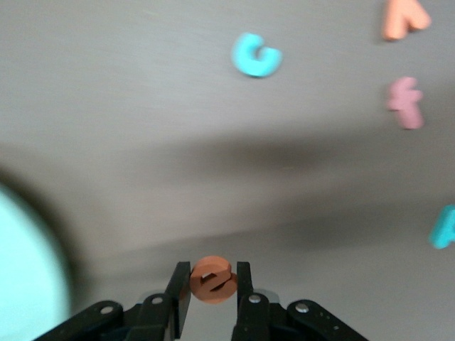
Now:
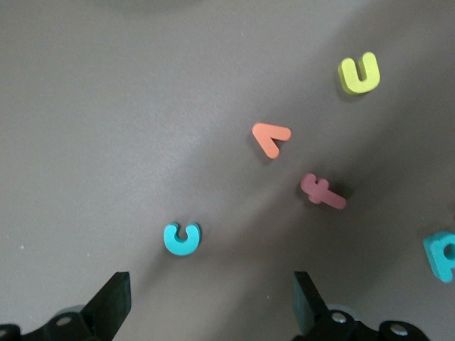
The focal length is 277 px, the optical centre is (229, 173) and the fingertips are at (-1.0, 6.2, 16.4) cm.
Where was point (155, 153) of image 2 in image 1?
out of view
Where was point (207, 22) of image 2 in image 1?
out of view
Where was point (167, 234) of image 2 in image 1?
[240, 43]
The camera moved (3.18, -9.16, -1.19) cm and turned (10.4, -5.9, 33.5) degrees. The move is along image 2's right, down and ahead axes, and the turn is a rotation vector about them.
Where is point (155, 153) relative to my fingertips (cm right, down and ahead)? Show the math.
Match in image 1: out of view, so can't triangulate
Depth by eye ≈ 19.3 cm
Right of the camera = (x − centre x) × depth ÷ focal length = (155 − 229) × 19.3 ÷ 277 = -5.2 cm
Down from the camera = (y − centre y) × depth ÷ focal length = (153 − 173) × 19.3 ÷ 277 = -1.4 cm
From the fingertips = (right, down, depth) − fingertips = (-5.2, -1.4, 19.3) − (-1.0, 6.2, 16.4) = (-4.2, -7.6, 2.9) cm
Between the fingers? no
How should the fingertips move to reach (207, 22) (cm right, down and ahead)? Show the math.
Match in image 1: out of view, so can't triangulate
Depth by eye ≈ 18.7 cm
Right of the camera = (x − centre x) × depth ÷ focal length = (207 − 229) × 18.7 ÷ 277 = -1.5 cm
Down from the camera = (y − centre y) × depth ÷ focal length = (22 − 173) × 18.7 ÷ 277 = -10.2 cm
From the fingertips = (right, down, depth) − fingertips = (-1.5, -10.2, 18.7) − (-1.0, 6.2, 16.4) = (-0.5, -16.4, 2.3) cm
Between the fingers? no
